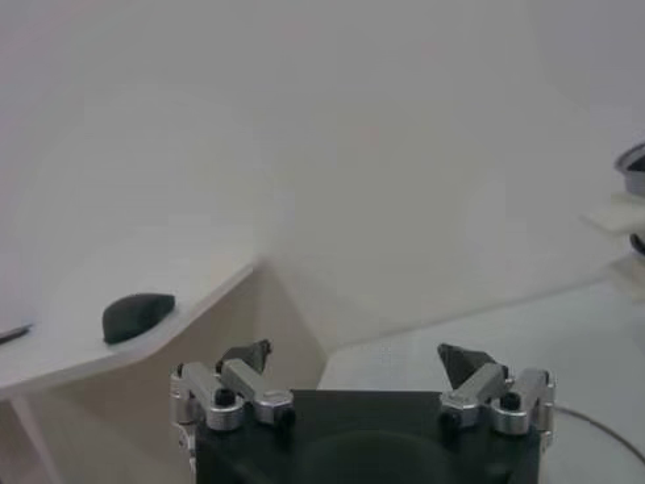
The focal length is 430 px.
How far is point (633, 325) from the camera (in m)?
0.527
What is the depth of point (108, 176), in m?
0.750
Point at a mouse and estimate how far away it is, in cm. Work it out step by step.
Location: (136, 312)
Edges: (103, 325), (174, 302)
Apparent size = √((174 - 103)² + (325 - 302)²) = 75 px
Actual size ≈ 8.5 cm
Distance = focal length × actual size / apparent size = 430 × 8.5 / 75 = 48.7 cm
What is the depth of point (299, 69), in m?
0.650
